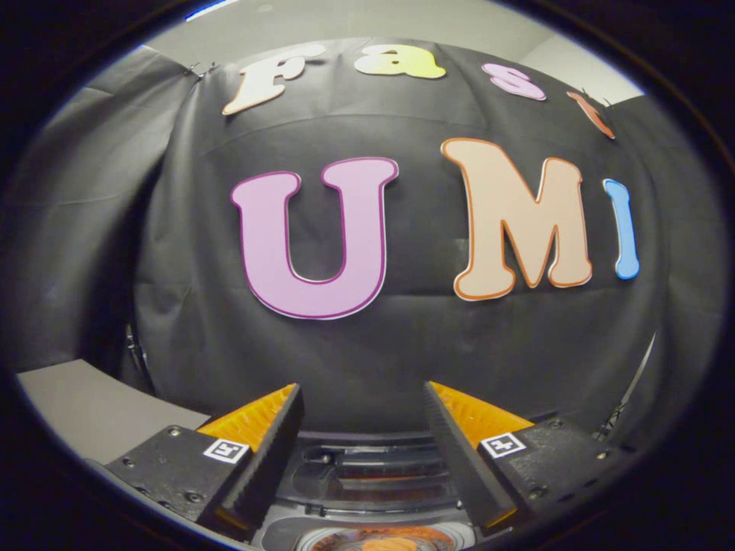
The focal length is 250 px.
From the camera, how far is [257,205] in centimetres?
40.7

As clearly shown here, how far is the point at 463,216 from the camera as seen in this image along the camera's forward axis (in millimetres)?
365

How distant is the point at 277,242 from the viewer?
0.41 m

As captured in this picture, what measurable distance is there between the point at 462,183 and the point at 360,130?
21.4cm

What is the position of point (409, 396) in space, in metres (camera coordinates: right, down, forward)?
(0.077, 0.250, 0.398)

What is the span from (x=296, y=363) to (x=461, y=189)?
1.464ft

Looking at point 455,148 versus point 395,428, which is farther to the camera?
point 395,428

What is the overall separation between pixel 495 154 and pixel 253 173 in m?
0.44

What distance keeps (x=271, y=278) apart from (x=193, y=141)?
1.611ft

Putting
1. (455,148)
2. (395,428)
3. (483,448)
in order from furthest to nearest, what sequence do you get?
(395,428), (455,148), (483,448)

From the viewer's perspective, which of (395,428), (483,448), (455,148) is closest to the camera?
(483,448)

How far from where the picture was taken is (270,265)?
41.0 centimetres

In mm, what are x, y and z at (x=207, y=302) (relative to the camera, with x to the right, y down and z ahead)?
(-325, 60, 433)

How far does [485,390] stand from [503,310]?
0.593 feet

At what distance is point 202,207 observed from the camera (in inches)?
16.89

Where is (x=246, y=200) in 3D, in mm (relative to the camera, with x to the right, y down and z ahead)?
(-223, -163, 410)

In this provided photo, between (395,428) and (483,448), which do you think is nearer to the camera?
(483,448)

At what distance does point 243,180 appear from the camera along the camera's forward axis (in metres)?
0.42

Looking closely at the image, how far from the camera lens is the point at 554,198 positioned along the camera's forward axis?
339 millimetres

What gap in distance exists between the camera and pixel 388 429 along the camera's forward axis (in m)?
0.41

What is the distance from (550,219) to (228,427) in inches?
19.64

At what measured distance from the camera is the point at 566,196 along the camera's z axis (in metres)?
0.34

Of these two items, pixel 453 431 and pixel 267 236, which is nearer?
pixel 453 431
